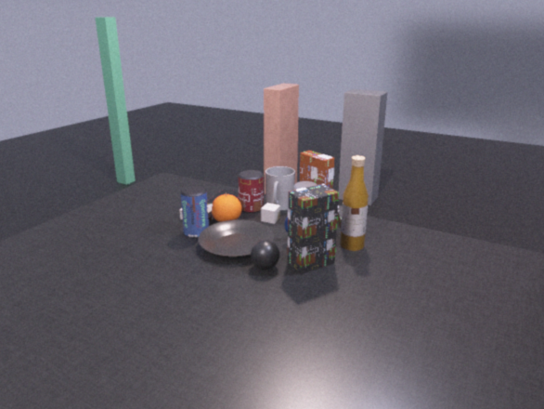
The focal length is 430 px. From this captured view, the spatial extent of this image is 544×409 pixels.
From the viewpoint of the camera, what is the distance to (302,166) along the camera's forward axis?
1225 mm

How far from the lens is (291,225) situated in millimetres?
955

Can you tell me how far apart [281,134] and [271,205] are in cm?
179.2

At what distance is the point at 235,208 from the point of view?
116.2 centimetres

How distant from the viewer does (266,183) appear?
4.163 feet

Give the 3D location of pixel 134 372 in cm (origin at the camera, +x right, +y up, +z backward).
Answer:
(-22.2, -26.9, -70.9)

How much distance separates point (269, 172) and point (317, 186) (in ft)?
1.18

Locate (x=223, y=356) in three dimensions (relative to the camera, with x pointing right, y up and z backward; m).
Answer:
(-0.082, -0.256, -0.739)

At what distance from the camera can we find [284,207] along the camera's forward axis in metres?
1.27

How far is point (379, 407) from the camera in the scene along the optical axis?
2.116 feet

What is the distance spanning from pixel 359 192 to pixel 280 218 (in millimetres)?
294

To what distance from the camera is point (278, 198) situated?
4.136 ft

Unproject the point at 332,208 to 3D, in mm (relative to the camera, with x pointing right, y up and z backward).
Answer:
(135, -8, -940)

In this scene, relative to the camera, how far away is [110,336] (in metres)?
0.78

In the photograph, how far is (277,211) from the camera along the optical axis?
1.20 metres

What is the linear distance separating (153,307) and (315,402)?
37.4cm

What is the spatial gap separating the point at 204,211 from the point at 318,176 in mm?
330
